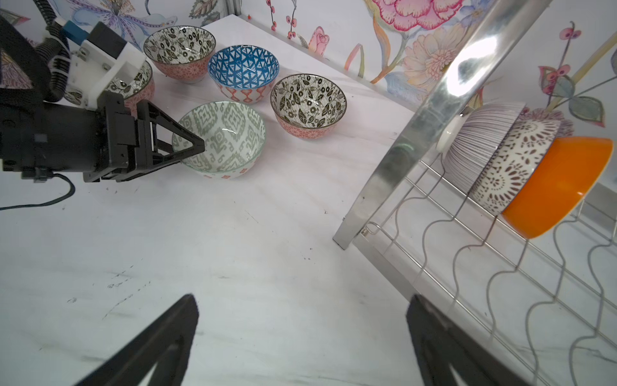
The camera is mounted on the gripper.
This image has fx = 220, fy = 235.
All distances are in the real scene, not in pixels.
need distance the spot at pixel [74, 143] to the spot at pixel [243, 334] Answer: 22.7 cm
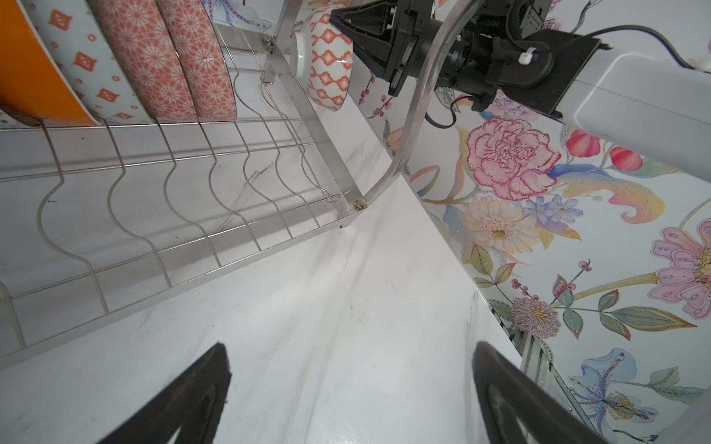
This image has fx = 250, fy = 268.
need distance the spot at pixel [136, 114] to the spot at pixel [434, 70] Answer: 24.0 cm
